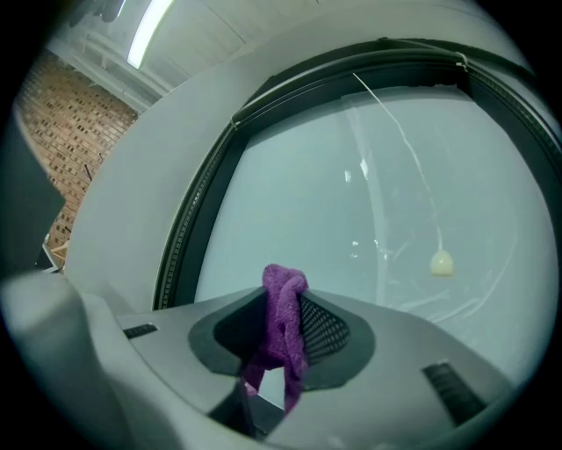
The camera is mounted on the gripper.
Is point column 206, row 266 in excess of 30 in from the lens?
nope
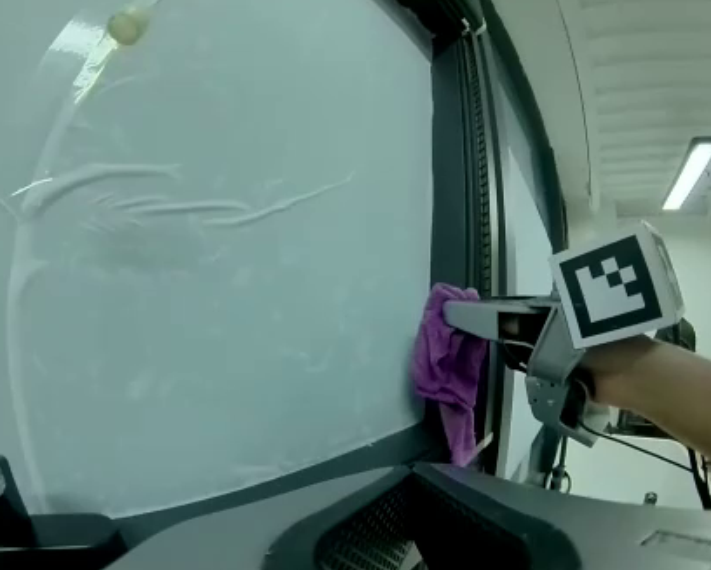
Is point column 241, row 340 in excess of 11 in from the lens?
nope
